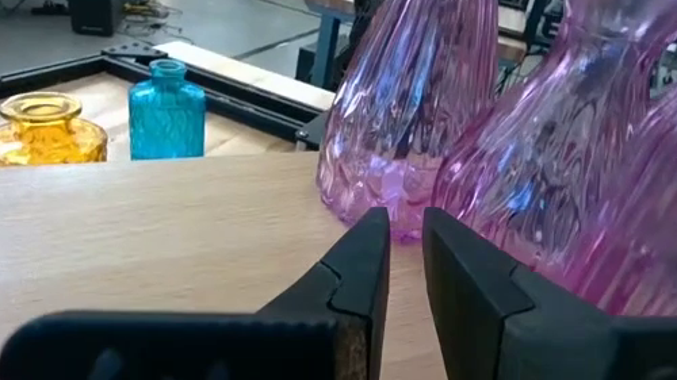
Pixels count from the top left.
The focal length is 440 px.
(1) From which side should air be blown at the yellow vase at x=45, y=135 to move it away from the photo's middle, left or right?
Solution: right
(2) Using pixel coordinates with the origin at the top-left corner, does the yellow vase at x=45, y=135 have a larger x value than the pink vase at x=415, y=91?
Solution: no
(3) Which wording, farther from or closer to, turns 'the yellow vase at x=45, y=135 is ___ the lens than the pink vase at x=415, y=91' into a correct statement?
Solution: farther from
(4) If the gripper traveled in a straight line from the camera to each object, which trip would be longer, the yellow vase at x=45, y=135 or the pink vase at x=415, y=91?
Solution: the yellow vase
